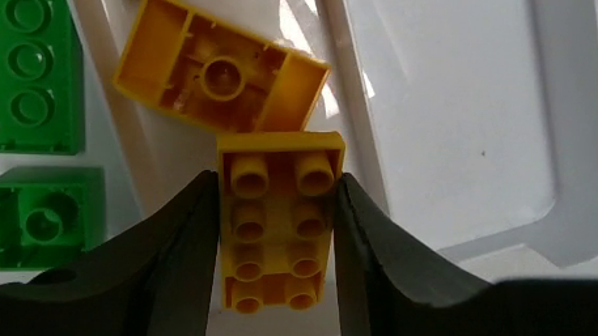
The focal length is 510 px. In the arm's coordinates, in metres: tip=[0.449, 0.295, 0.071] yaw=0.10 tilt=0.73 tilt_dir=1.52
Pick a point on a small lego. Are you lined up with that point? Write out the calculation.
Small lego: at (278, 178)
Where the gripper would land if lowered vertically: (278, 185)
Error right in the picture ≈ -0.002 m
Error up in the picture ≈ 0.006 m
Picture right, in the arm's axes = (cos(yaw), sin(yaw)) = (cos(0.10), sin(0.10)) = (0.995, 0.100)
Picture up, in the arm's axes = (-sin(yaw), cos(yaw)) = (-0.100, 0.995)
Move = error right × picture right + error up × picture up = -0.002 × (0.995, 0.100) + 0.006 × (-0.100, 0.995) = (-0.003, 0.006) m
New position = tip + move = (0.449, 0.295) + (-0.003, 0.006) = (0.446, 0.301) m
Length of the move = √((-0.003)² + 0.006²) = 0.007 m
Lined up (within 0.02 m)? 0.007 < 0.02, so yes
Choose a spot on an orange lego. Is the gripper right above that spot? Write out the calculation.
Orange lego: at (202, 71)
Where the gripper would land if lowered vertically: (278, 185)
Error right in the picture ≈ -0.022 m
Error up in the picture ≈ 0.032 m
Picture right, in the arm's axes = (cos(yaw), sin(yaw)) = (cos(0.10), sin(0.10)) = (0.995, 0.100)
Picture up, in the arm's axes = (-sin(yaw), cos(yaw)) = (-0.100, 0.995)
Move = error right × picture right + error up × picture up = -0.022 × (0.995, 0.100) + 0.032 × (-0.100, 0.995) = (-0.025, 0.030) m
New position = tip + move = (0.449, 0.295) + (-0.025, 0.030) = (0.424, 0.325) m
Length of the move = √((-0.025)² + 0.030²) = 0.039 m
Lined up (within 0.02 m)? 0.039 ≥ 0.02, so no
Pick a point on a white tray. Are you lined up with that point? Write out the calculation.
White tray: at (454, 32)
Where the gripper would land if lowered vertically: (278, 185)
Error right in the picture ≈ 0.071 m
Error up in the picture ≈ 0.045 m
Picture right, in the arm's axes = (cos(yaw), sin(yaw)) = (cos(0.10), sin(0.10)) = (0.995, 0.100)
Picture up, in the arm's axes = (-sin(yaw), cos(yaw)) = (-0.100, 0.995)
Move = error right × picture right + error up × picture up = 0.071 × (0.995, 0.100) + 0.045 × (-0.100, 0.995) = (0.066, 0.052) m
New position = tip + move = (0.449, 0.295) + (0.066, 0.052) = (0.515, 0.347) m
Length of the move = √(0.066² + 0.052²) = 0.084 m
Lined up (within 0.02 m)? 0.084 ≥ 0.02, so no
